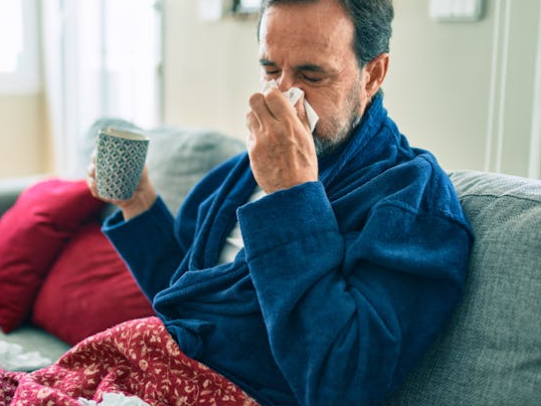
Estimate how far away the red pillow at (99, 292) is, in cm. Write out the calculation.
Edges: (89, 224), (150, 316)
True size ≈ 26.0 cm
Size in pixels = √((150 - 89)² + (316 - 224)²) = 110 px
Focal length ≈ 740 px
Depth = focal length × true size / size in pixels = 740 × 26.0 / 110 = 174.9 cm
